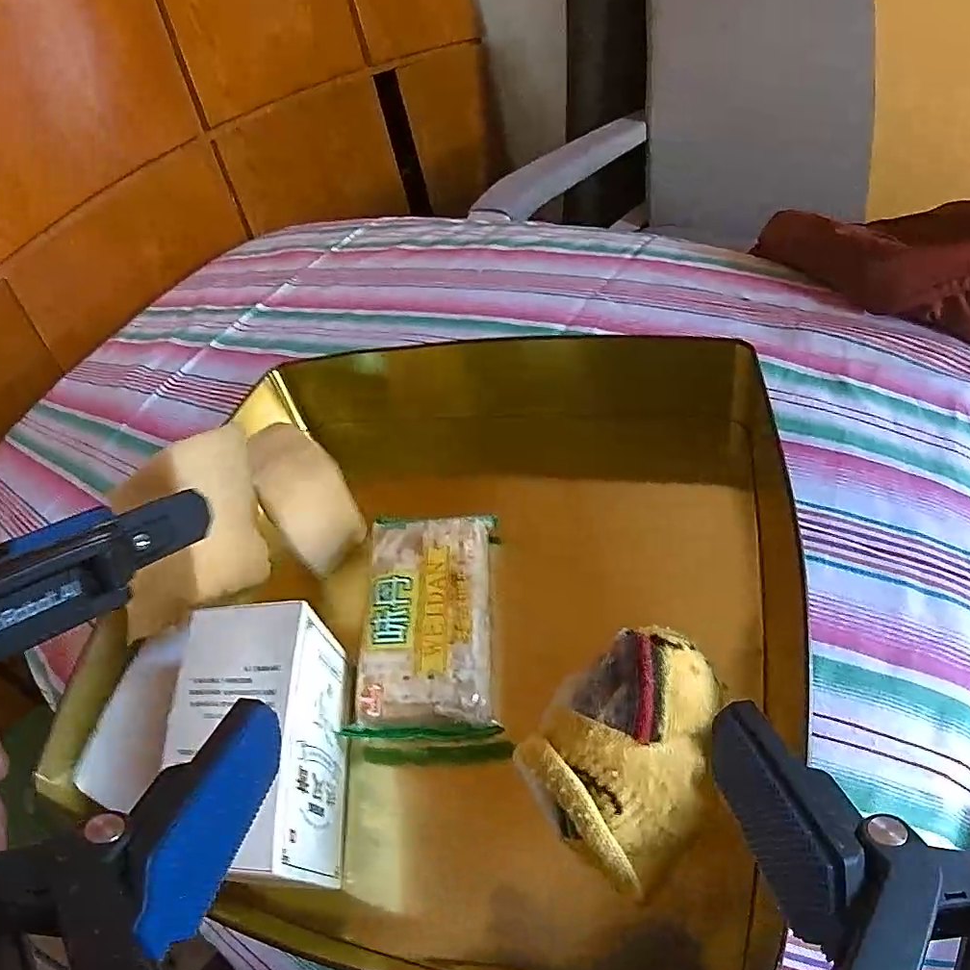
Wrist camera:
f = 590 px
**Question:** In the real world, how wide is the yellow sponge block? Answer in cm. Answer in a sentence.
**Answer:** I'd put it at 3.7 centimeters.

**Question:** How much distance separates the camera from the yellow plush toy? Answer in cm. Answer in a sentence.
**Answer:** It's roughly 15.0 centimeters from the lens.

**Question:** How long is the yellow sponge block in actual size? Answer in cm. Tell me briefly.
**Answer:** Around 7.1 centimeters long.

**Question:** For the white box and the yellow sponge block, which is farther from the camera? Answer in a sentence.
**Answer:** The yellow sponge block is farther.

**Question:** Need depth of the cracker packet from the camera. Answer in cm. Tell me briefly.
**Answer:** 22.5 centimeters from the camera.

